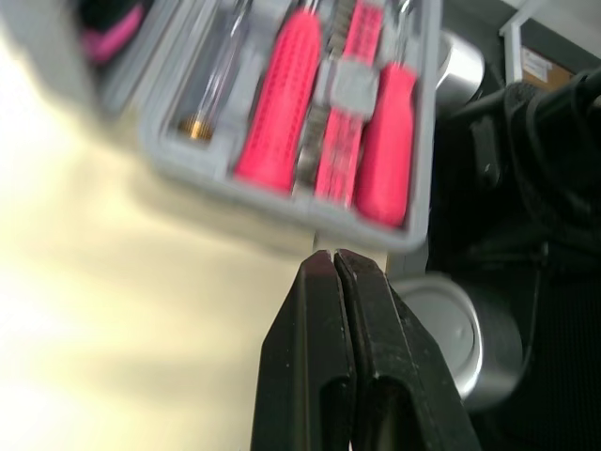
Does the case wall at <282, 206> sit beyond the 30 cm mark from the camera?
=> no
Say the depth of the spot at <389, 61>. (Unit: centimeters) A rough figure will do.
=> 20 cm.
How far does the spot at <52, 163> lie from the point of view of this shot, in centimeters? A rough figure will do.
=> I'd estimate 14 cm.
